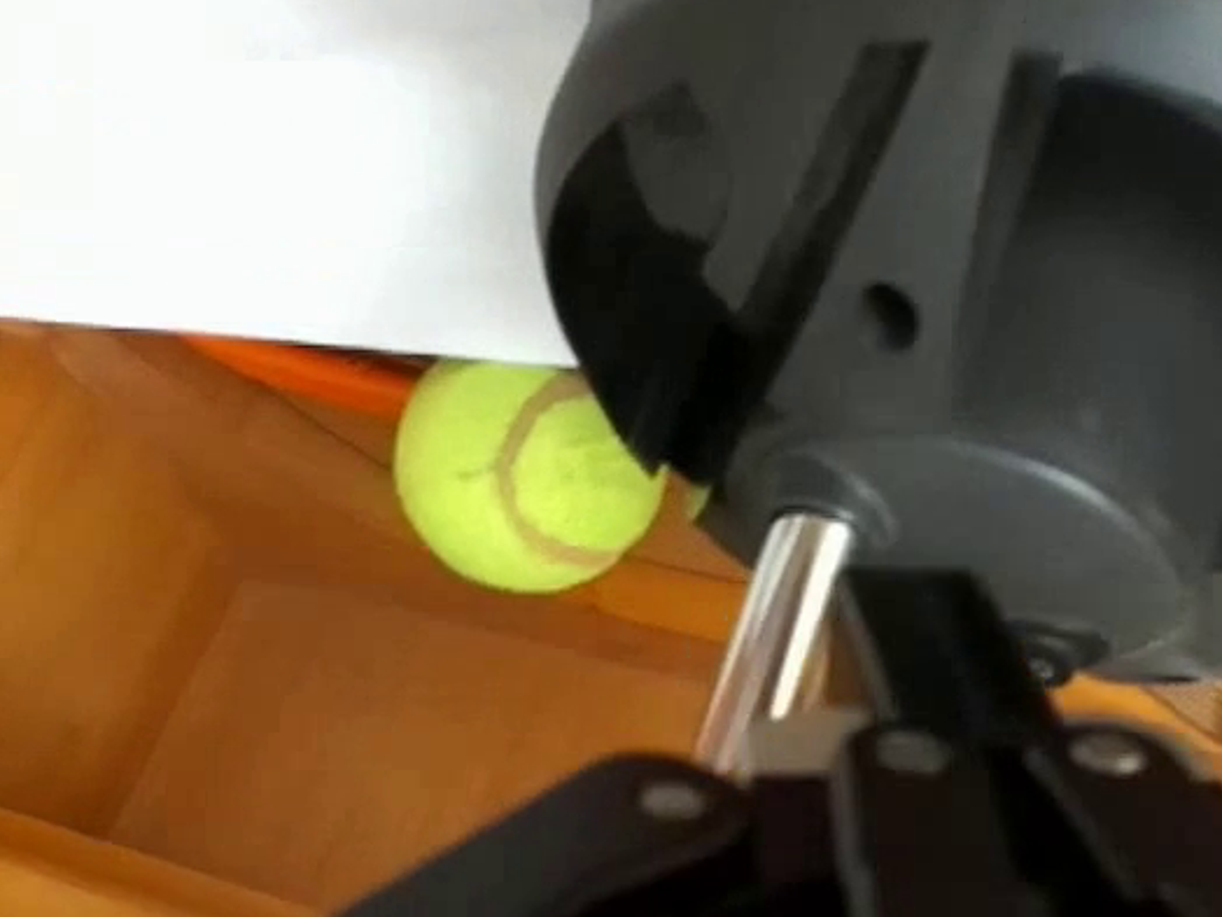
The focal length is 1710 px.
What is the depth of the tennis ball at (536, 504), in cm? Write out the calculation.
Real size ≈ 6.1 cm
Endpoints: (425, 374), (598, 576)
Apparent size = √((598 − 425)² + (576 − 374)²) = 266 px
Depth = focal length × real size ÷ apparent size = 1710 × 6.1 ÷ 266 = 39.2 cm
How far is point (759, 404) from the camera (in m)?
0.25
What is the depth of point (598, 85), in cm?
24.3
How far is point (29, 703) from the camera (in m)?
0.52
